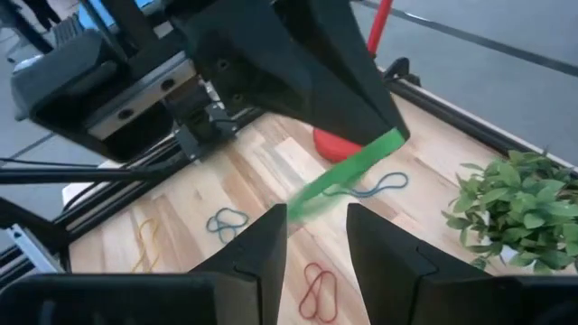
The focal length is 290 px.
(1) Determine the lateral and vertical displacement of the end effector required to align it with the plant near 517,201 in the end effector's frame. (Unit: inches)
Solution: Right 8.1in, down 3.0in
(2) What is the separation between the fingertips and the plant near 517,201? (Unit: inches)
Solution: Approximately 10.5in
